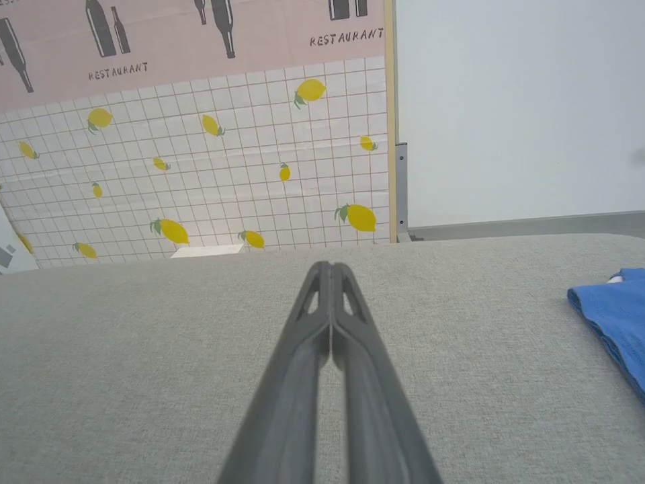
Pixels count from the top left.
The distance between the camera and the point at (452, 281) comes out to 35 cm.
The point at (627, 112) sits 86 cm from the camera.
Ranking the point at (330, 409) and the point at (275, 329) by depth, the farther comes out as the point at (275, 329).
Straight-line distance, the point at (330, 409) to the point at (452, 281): 20 cm.
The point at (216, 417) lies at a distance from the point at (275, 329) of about 9 cm.
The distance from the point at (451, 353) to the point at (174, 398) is 22 cm.
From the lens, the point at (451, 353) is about 26 cm away.
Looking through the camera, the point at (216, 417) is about 23 cm away.
